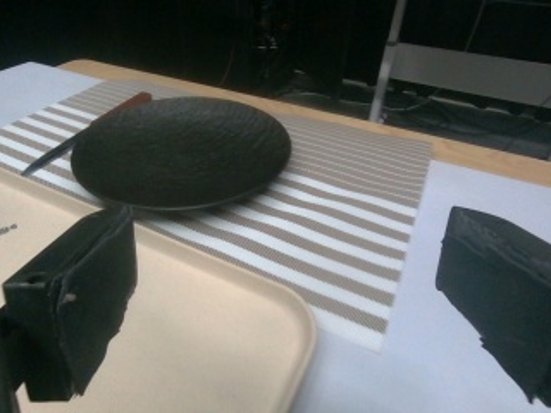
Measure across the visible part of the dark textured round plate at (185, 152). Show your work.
Physical span ~ 20.1 cm
Edges: (73, 154), (290, 154)
Span in pixels = 290 - 73 = 217 px
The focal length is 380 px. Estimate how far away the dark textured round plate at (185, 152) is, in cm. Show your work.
Depth = focal length * physical span / span in pixels = 380 * 20.1 / 217 = 35.2 cm
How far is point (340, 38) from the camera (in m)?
1.59
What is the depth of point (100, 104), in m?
0.48
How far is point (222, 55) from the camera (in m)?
1.58
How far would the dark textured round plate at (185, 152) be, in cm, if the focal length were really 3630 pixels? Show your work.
Depth = focal length * physical span / span in pixels = 3630 * 20.1 / 217 = 336.2 cm
